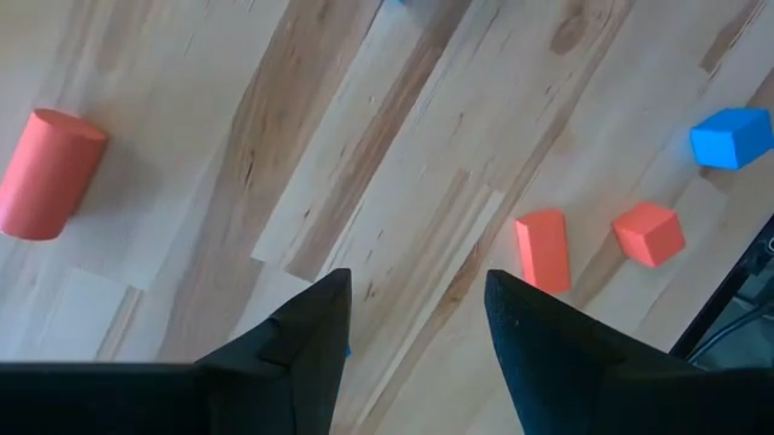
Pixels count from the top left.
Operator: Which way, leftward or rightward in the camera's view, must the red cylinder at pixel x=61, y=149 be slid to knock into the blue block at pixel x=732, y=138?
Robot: Rightward.
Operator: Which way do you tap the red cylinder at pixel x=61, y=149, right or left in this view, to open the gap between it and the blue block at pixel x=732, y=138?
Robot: Left.
